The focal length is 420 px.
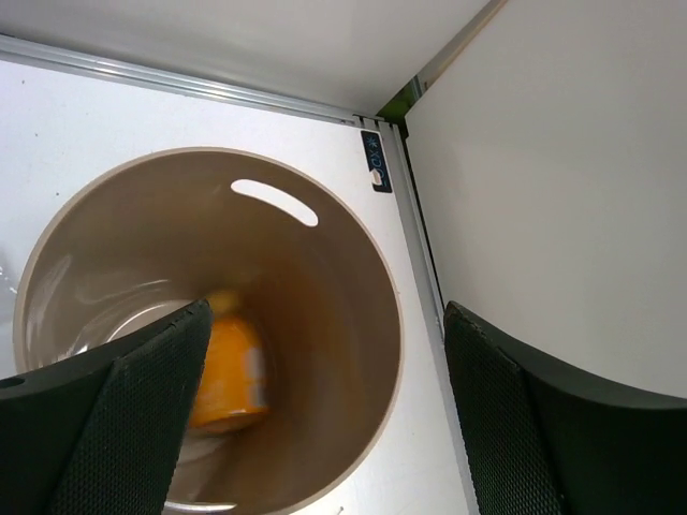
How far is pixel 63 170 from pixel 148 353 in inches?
16.72

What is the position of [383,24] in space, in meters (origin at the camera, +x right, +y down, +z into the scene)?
(0.054, -0.324, 0.563)

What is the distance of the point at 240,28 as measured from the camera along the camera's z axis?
1.772 ft

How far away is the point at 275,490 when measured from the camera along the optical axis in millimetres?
213

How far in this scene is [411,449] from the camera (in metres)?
0.500

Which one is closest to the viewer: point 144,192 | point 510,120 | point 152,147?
point 144,192

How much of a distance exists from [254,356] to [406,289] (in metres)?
0.289

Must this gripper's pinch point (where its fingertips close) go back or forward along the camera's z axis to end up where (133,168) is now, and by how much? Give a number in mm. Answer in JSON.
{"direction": "forward", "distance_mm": 65}

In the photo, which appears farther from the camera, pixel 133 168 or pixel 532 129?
pixel 532 129

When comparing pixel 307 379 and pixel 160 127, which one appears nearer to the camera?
pixel 307 379

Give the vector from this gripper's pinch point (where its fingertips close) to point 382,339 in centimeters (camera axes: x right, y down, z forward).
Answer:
(3.0, 2.9, 10.6)

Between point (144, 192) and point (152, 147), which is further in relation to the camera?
point (152, 147)

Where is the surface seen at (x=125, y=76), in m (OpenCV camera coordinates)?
(-0.274, -0.235, 0.522)

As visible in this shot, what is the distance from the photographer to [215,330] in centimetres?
34.5

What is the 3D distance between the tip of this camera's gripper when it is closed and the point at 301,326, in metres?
0.191

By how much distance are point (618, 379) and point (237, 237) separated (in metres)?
0.382

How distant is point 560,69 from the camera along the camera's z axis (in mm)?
466

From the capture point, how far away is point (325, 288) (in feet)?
0.989

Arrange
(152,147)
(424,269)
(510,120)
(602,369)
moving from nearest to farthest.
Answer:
(602,369), (152,147), (510,120), (424,269)

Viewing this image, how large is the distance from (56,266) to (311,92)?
0.555m

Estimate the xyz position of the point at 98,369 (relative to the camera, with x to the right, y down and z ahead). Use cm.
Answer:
(-5.0, 2.2, 8.5)

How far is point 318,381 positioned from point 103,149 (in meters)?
0.361

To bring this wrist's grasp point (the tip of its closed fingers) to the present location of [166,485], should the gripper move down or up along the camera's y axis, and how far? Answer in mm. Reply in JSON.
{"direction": "down", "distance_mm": 44}

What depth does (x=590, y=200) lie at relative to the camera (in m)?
0.434

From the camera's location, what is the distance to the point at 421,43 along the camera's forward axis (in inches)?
23.81

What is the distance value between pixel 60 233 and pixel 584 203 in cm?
46.0

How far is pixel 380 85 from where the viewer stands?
0.679m
